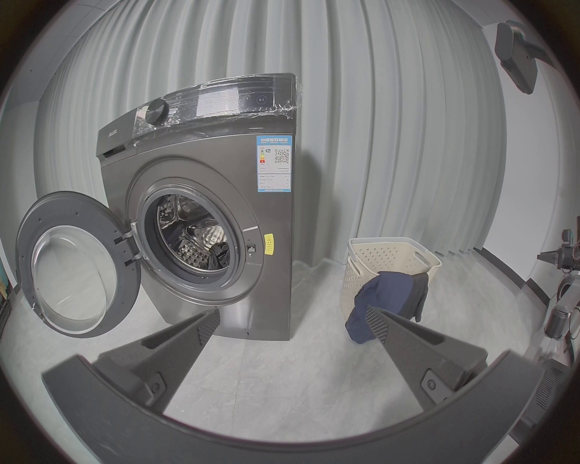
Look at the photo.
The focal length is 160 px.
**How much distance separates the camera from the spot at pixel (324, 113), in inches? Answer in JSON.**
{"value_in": 25}

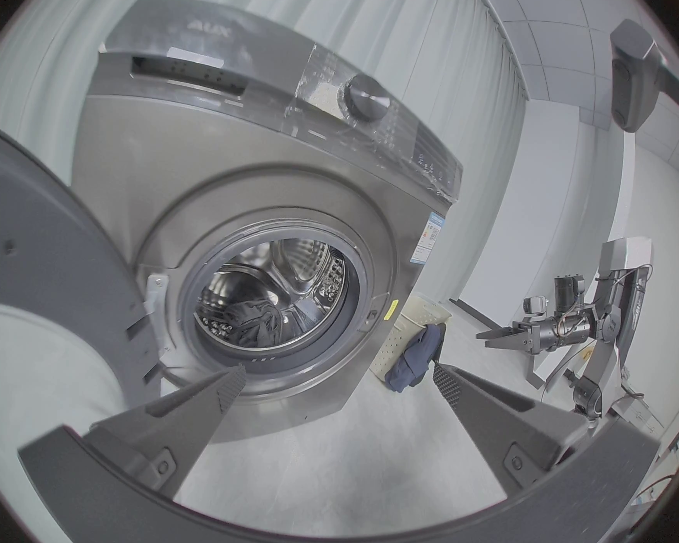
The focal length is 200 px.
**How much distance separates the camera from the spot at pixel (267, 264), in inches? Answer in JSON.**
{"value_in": 22}

